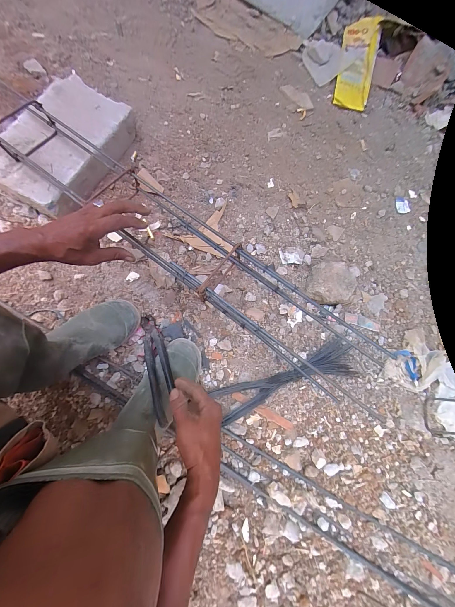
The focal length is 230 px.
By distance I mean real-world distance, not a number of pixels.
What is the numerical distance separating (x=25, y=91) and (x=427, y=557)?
4.620ft

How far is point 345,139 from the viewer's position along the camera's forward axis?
63.5 cm

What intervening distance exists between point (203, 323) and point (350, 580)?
0.571 meters

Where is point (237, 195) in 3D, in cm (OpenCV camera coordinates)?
(2.5, -28.0, 61.1)

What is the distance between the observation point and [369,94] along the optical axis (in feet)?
2.090

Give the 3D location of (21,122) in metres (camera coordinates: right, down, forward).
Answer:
(-0.471, -0.413, 0.537)

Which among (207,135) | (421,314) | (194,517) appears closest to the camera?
(194,517)

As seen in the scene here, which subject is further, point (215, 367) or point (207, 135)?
point (207, 135)

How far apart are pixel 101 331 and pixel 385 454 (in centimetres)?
65.4

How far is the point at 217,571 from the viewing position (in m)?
0.448

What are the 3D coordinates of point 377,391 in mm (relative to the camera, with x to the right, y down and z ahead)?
(338, 199, 528)

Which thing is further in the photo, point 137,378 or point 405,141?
point 405,141

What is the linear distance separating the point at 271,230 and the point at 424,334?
1.451 ft

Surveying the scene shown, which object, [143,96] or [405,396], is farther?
[143,96]

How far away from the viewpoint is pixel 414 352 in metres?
0.533

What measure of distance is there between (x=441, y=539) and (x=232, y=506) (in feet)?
1.379

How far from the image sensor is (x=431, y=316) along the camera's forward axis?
0.574 metres

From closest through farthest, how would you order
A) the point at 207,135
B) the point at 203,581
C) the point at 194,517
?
1. the point at 194,517
2. the point at 203,581
3. the point at 207,135

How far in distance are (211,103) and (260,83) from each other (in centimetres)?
13.7

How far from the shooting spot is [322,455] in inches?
19.33

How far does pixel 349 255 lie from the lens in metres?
0.593

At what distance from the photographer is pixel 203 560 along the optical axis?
452 millimetres

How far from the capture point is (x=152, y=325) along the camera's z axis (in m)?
0.526
